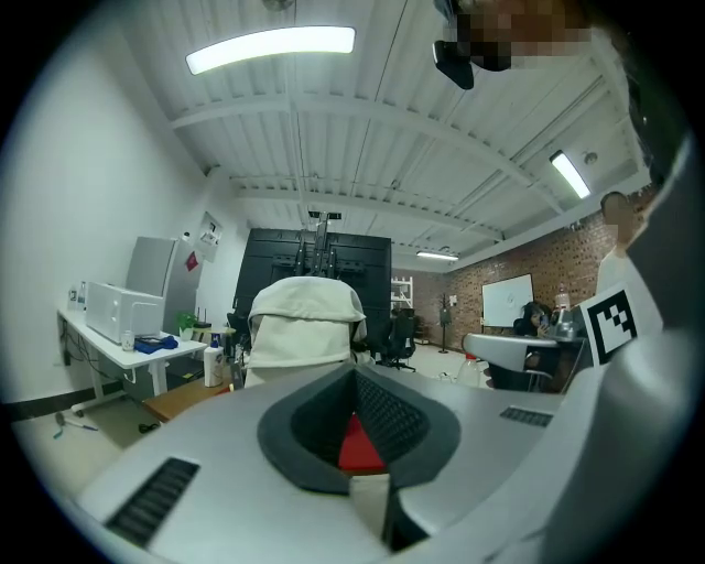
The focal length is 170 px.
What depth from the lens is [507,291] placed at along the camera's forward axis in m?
2.946

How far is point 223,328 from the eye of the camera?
81.34 inches

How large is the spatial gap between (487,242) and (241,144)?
5.898 metres

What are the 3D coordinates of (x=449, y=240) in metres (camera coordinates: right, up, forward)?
(2.689, 1.085, 4.211)

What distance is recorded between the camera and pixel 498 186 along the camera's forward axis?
2104mm

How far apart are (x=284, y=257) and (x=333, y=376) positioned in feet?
4.165

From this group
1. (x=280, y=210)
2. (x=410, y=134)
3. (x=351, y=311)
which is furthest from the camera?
(x=280, y=210)

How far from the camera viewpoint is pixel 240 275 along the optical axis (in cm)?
124.1

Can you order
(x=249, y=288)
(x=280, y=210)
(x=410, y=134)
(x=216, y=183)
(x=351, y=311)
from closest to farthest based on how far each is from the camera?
(x=351, y=311) → (x=249, y=288) → (x=410, y=134) → (x=216, y=183) → (x=280, y=210)

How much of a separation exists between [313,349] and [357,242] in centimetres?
113.1

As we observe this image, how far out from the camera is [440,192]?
2.548 m

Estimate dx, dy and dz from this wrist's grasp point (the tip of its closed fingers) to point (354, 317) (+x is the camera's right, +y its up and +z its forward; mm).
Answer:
(-6, -54, 347)

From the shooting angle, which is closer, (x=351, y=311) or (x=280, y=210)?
(x=351, y=311)

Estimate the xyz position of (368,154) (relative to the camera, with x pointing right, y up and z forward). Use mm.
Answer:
(203, 1702, 1955)

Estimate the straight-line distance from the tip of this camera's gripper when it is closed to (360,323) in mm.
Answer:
431

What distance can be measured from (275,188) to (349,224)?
5.983 feet

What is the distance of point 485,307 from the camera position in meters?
3.483

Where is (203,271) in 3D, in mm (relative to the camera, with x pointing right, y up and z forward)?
(-2180, 115, 1935)

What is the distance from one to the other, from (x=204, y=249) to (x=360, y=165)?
2.583 metres

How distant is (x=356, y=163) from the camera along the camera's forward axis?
2123 mm

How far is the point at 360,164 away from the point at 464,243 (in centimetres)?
388.0

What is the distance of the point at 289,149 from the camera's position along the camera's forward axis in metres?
1.826

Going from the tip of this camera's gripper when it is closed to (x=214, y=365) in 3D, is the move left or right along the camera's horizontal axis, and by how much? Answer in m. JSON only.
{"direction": "left", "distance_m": 0.530}

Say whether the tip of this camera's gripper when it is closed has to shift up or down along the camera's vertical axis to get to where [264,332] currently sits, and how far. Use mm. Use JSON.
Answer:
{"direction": "down", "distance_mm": 82}

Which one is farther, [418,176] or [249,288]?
[418,176]

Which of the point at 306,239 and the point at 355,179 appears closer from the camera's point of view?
the point at 306,239

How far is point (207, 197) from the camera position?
1.791m
